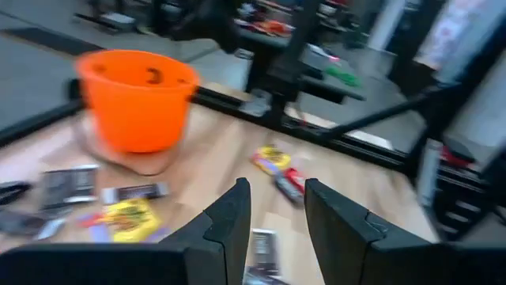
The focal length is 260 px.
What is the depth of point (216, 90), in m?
0.759
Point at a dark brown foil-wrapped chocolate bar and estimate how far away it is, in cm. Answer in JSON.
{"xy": [264, 236], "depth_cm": 37.0}
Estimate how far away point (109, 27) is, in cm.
384.8
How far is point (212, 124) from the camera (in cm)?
60.1
